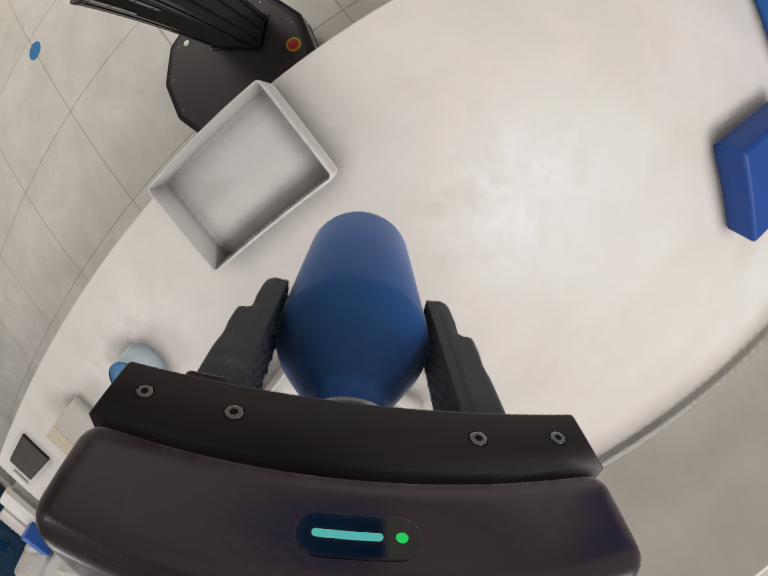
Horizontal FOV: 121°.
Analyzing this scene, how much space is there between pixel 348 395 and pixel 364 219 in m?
0.120

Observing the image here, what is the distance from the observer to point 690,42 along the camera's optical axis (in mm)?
367

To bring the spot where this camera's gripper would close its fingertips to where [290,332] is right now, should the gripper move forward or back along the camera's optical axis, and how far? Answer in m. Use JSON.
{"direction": "back", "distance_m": 0.038}

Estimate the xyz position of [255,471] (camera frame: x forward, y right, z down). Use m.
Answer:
(0.054, -0.022, 0.031)

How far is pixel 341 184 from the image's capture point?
1.605 feet

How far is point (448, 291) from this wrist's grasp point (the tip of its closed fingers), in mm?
420

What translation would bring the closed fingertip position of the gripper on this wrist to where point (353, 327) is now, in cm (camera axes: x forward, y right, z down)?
(-4.6, 0.3, 0.3)

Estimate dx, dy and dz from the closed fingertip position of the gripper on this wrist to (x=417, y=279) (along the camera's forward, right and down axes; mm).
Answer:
(393, 64, -23)

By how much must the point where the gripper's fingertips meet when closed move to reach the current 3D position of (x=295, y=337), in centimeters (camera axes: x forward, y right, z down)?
(-4.0, -1.8, 0.8)

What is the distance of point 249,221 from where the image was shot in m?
0.504

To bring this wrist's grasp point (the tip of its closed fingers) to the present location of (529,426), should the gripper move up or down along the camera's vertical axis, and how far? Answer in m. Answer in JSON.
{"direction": "down", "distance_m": 0.023}

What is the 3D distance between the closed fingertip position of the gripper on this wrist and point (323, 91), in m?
0.386

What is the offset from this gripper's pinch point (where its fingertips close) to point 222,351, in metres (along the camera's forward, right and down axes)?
(-0.063, -0.035, 0.009)

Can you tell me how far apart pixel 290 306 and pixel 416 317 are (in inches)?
1.83

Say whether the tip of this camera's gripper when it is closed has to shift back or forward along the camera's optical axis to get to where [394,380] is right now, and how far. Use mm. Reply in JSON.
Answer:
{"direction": "back", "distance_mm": 46}

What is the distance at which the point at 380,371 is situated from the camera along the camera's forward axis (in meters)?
0.113

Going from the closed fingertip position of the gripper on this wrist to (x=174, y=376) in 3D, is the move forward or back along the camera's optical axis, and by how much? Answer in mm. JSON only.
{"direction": "back", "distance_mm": 94}

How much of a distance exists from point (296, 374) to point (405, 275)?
6.3cm

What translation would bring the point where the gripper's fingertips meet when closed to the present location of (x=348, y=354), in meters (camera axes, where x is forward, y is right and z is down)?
(-0.051, 0.002, 0.011)

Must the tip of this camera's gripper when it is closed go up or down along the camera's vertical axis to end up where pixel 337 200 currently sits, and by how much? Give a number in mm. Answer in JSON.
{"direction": "up", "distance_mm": 132}
